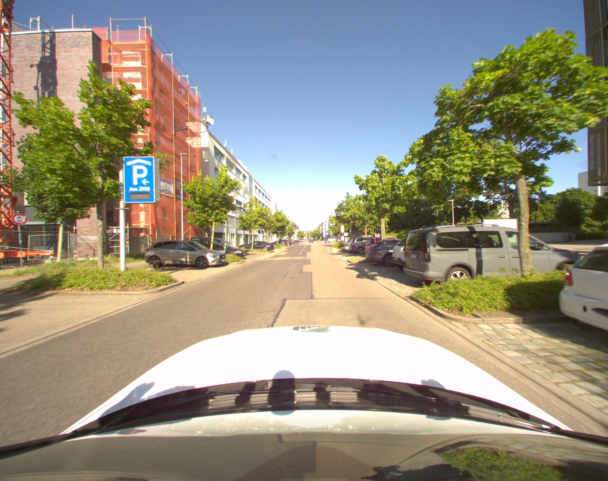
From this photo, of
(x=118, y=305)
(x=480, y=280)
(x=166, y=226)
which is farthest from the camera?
(x=166, y=226)

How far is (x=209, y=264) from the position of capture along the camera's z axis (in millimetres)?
12813

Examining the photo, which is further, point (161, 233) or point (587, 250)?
point (161, 233)

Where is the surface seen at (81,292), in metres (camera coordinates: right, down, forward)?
(-6.63, 1.52, 6.63)

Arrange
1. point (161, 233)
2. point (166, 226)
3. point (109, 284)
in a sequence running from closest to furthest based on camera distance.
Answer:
point (109, 284), point (161, 233), point (166, 226)

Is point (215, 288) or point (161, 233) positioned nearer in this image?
point (215, 288)

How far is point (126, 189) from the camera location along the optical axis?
9235 millimetres

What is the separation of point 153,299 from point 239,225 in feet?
132

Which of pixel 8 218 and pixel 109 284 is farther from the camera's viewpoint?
pixel 8 218

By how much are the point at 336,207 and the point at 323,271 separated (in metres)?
29.2

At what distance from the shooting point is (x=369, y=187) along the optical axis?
48.2 feet

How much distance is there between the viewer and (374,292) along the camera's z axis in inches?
255

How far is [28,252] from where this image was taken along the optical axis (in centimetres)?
1440

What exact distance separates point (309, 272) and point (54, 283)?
8633mm

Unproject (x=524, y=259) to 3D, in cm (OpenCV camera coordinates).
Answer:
(599, 57, 631)

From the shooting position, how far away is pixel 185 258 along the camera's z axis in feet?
41.9

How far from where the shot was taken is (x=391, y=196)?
14.1 m

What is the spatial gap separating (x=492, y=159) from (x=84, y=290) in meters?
11.0

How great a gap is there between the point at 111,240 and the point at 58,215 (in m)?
7.89

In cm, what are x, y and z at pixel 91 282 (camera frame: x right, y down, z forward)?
(-662, 131, 695)

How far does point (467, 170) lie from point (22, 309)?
10.2m

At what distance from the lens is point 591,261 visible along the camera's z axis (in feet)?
10.9

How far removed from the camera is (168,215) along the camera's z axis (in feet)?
75.7
